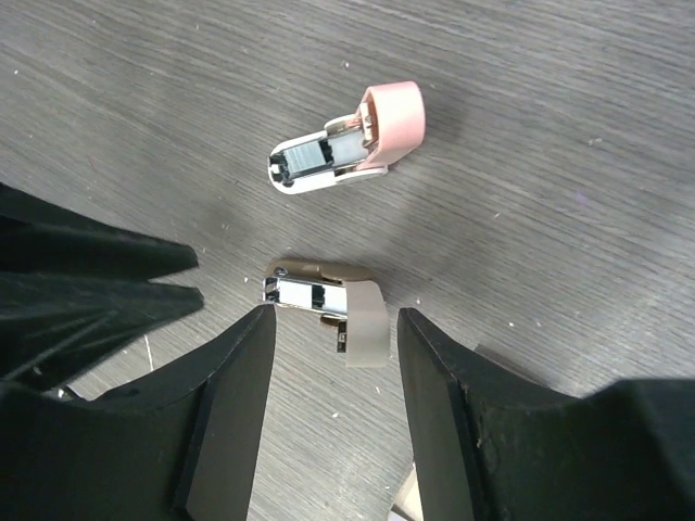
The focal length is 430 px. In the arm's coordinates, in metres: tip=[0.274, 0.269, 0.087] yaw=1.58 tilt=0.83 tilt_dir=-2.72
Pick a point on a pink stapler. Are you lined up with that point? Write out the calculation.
Pink stapler: pixel (355, 147)
Where the gripper would land if lowered vertically: (384, 290)
Gap right in the picture ≈ -0.013 m
Gap up in the picture ≈ 0.065 m
Picture right, in the arm's axes = (cos(yaw), sin(yaw)) = (cos(1.58), sin(1.58)) = (-0.009, 1.000)
Picture up, in the arm's axes = (-sin(yaw), cos(yaw)) = (-1.000, -0.009)
Move = gap right · picture right + gap up · picture up = -0.013 · (-0.009, 1.000) + 0.065 · (-1.000, -0.009) = (-0.065, -0.014) m
New position = tip + move = (0.274, 0.269) + (-0.065, -0.014) = (0.209, 0.255) m
Distance to move = √((-0.065)² + (-0.014)²) = 0.066 m
Lined up (within 0.02 m)? 0.066 ≥ 0.02, so no
